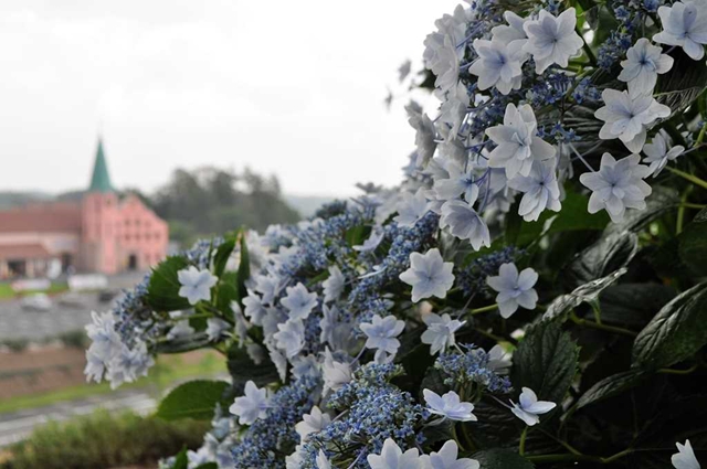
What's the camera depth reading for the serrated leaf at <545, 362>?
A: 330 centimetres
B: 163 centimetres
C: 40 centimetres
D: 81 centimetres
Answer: D
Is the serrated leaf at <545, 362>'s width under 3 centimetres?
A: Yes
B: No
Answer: B
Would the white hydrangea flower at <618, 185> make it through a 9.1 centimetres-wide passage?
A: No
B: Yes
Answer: B
